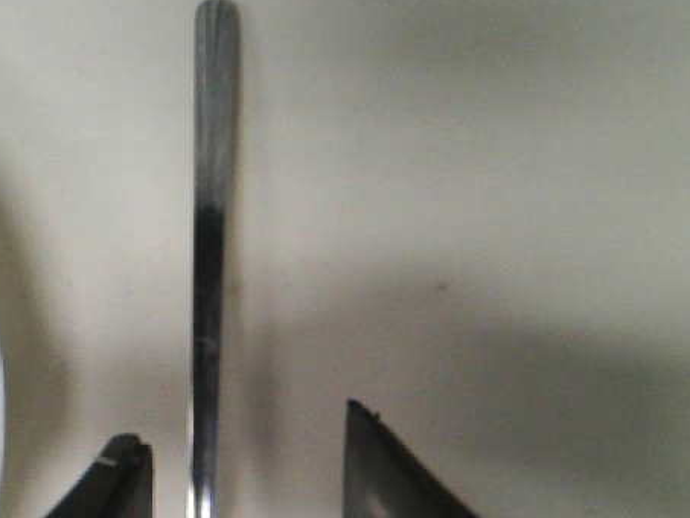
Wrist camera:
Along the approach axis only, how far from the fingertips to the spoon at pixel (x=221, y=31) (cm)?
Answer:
7.8 cm.
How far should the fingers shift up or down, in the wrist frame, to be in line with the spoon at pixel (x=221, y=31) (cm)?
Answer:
6.4 cm up.
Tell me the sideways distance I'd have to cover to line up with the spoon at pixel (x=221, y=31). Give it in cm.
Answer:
0.7 cm left.
